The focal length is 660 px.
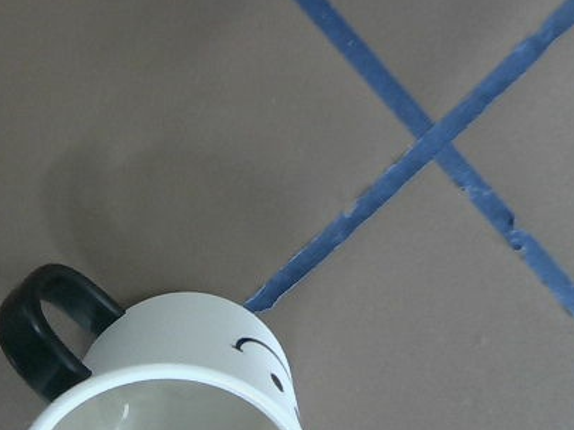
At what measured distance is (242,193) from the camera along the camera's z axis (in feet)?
0.881

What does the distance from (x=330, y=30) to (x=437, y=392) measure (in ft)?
0.530

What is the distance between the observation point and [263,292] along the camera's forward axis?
0.907ft

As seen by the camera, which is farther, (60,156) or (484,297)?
(484,297)

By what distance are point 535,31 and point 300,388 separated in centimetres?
17.7

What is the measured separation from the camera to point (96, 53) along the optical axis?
0.833 feet

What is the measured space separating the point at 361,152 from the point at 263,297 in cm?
7.3

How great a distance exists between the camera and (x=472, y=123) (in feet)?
0.883

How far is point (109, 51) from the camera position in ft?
0.834

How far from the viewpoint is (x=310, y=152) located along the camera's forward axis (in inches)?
10.52

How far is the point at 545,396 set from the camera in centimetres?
29.5

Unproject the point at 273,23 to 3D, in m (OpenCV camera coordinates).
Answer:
(-0.005, -0.076, 0.256)

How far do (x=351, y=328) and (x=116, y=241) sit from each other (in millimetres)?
105

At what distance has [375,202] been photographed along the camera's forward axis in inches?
10.75

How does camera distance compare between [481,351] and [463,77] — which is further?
[481,351]

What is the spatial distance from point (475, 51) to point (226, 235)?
0.126m

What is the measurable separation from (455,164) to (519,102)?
0.036 metres

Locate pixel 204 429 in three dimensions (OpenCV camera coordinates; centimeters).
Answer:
(-3.3, 8.5, 26.7)

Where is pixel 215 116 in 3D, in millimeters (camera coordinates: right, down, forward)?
(-29, -40, 262)

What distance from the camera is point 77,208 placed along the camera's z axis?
265 mm
